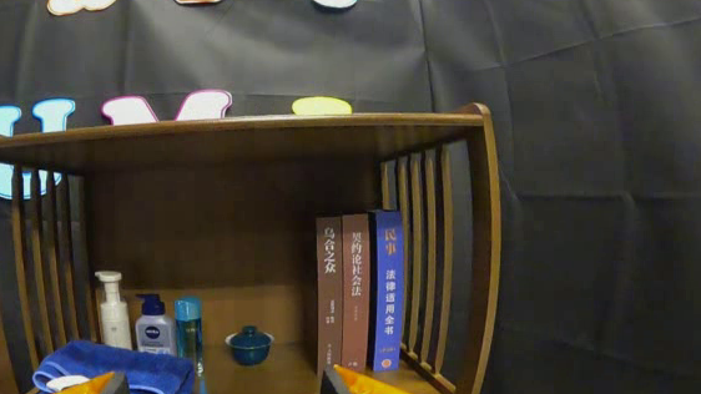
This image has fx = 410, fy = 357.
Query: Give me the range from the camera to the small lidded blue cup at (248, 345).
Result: Roughly 558 mm
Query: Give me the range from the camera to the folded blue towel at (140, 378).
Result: Roughly 380 mm
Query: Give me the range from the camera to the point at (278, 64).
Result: Roughly 1126 mm
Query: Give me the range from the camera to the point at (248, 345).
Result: Roughly 558 mm
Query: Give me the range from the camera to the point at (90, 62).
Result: Roughly 955 mm
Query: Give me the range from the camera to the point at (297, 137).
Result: Roughly 440 mm
